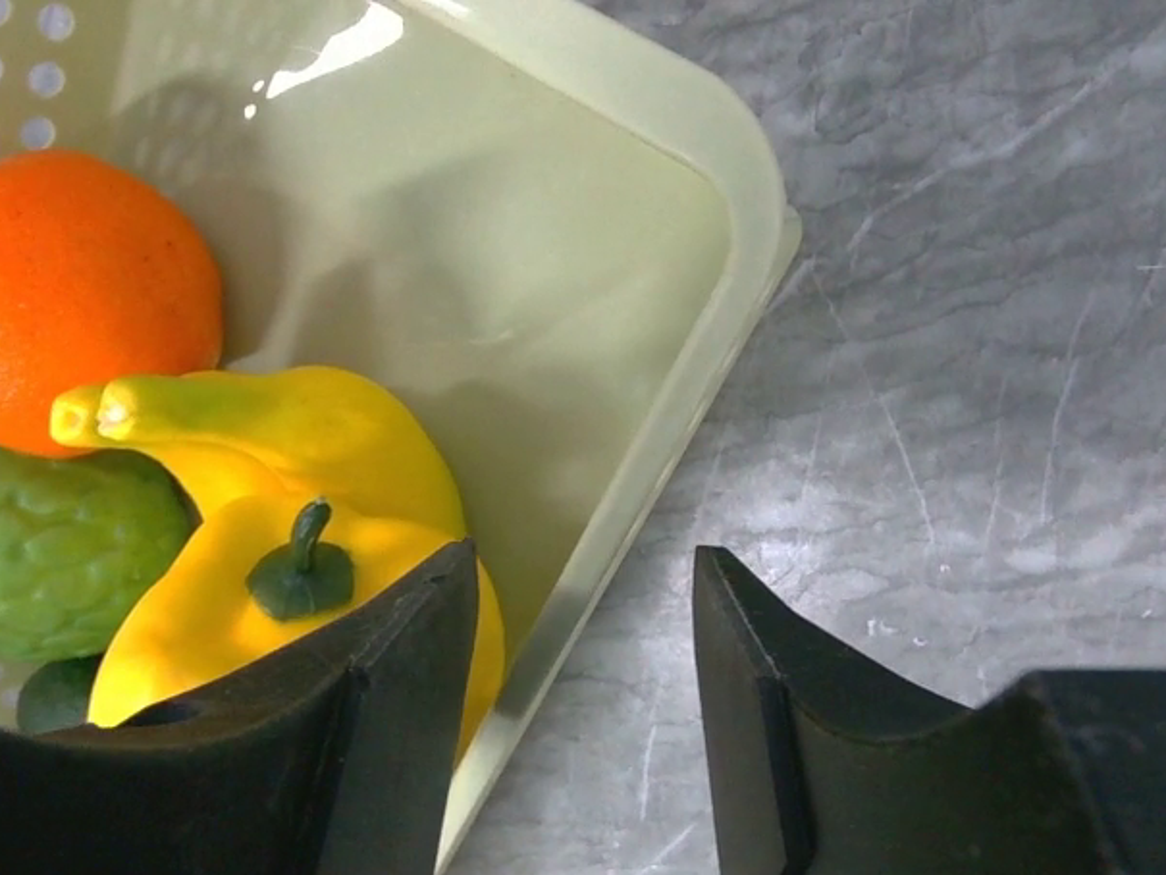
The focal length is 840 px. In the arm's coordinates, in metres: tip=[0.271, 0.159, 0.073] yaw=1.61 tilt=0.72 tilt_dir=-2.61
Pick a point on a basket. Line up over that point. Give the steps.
Basket: at (475, 184)
Spot straight below the gripper: (695, 476)
Gap right in the picture ≈ -0.058 m
Gap up in the picture ≈ 0.069 m
Picture right, in the arm's axes = (cos(yaw), sin(yaw)) = (cos(1.61), sin(1.61)) = (-0.039, 0.999)
Picture up, in the arm's axes = (-sin(yaw), cos(yaw)) = (-0.999, -0.039)
Move = gap right · picture right + gap up · picture up = -0.058 · (-0.039, 0.999) + 0.069 · (-0.999, -0.039) = (-0.067, -0.061) m
Target = tip + move = (0.271, 0.159) + (-0.067, -0.061) = (0.204, 0.098) m
Length of the move = √((-0.067)² + (-0.061)²) = 0.091 m
Lined up already (within 0.02 m)? 0.091 ≥ 0.02, so no
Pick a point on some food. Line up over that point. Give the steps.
Food: at (39, 278)
Spot straight below the gripper: (695, 476)
Gap right in the picture ≈ -0.130 m
Gap up in the picture ≈ 0.048 m
Picture right, in the arm's axes = (cos(yaw), sin(yaw)) = (cos(1.61), sin(1.61)) = (-0.039, 0.999)
Picture up, in the arm's axes = (-sin(yaw), cos(yaw)) = (-0.999, -0.039)
Move = gap right · picture right + gap up · picture up = -0.130 · (-0.039, 0.999) + 0.048 · (-0.999, -0.039) = (-0.043, -0.132) m
Target = tip + move = (0.271, 0.159) + (-0.043, -0.132) = (0.228, 0.027) m
Length of the move = √((-0.043)² + (-0.132)²) = 0.139 m
Lined up already (within 0.02 m)? 0.139 ≥ 0.02, so no
